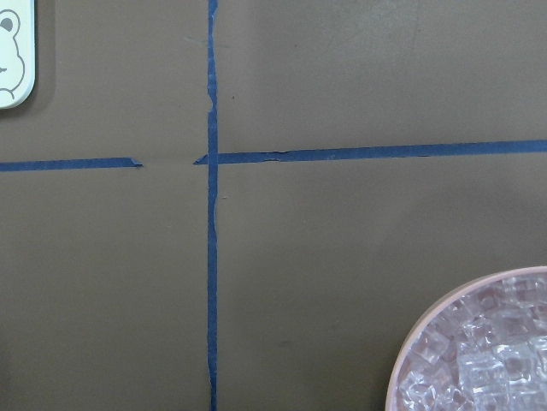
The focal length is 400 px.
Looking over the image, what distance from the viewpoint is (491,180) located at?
0.330 metres

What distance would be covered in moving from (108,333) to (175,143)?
20.4 centimetres

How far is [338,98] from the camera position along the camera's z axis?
357 mm

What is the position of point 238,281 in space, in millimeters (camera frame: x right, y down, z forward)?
(-35, 73, 373)

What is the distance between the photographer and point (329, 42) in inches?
14.13

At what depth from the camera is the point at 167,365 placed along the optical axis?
0.386m

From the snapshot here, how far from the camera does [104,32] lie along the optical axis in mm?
404

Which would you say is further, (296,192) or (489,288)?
(296,192)

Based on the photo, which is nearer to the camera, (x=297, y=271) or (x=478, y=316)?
(x=478, y=316)

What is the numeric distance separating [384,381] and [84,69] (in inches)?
16.50

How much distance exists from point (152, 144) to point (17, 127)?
160 mm

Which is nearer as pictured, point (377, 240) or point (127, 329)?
point (377, 240)

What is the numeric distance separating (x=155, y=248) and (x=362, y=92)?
0.808 ft

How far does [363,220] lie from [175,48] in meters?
0.246

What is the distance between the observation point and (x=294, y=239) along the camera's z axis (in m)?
0.363

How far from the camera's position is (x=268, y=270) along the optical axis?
367 mm

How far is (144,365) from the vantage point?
39.1 cm

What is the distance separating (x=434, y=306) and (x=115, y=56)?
371mm

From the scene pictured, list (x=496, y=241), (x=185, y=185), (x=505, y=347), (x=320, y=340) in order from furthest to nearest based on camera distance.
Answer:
(x=185, y=185)
(x=320, y=340)
(x=496, y=241)
(x=505, y=347)

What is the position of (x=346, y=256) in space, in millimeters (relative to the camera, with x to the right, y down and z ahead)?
(64, 47, 353)

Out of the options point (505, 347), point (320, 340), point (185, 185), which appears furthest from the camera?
point (185, 185)

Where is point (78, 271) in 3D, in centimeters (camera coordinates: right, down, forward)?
(-20.2, 6.9, 40.7)

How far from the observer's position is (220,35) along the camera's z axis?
0.379 m
